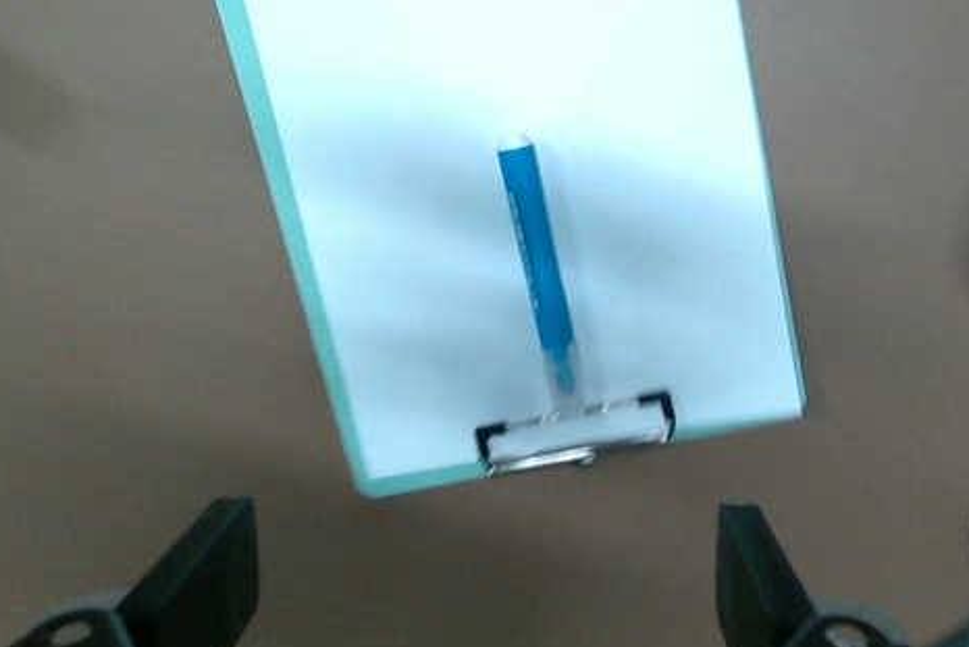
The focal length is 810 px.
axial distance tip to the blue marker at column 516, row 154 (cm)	19.6
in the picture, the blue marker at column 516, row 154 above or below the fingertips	above
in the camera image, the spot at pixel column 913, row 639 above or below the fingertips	below
